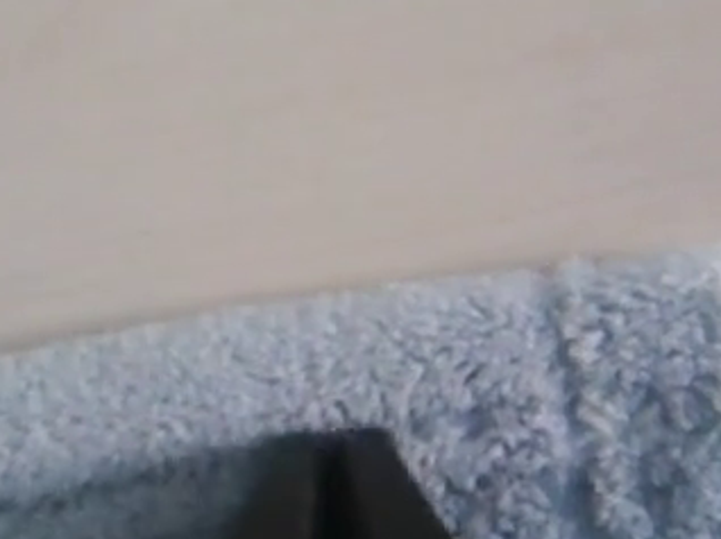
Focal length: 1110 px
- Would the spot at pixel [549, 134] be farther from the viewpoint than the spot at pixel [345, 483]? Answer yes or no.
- Yes.
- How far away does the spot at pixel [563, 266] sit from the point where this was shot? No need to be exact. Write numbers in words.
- Twelve centimetres.
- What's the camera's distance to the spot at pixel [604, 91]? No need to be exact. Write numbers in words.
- Thirteen centimetres.
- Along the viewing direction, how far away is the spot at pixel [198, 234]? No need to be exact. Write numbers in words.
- Thirteen centimetres.
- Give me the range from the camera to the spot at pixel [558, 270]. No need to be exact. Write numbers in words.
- Twelve centimetres.
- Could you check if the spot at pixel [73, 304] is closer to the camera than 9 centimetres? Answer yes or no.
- No.
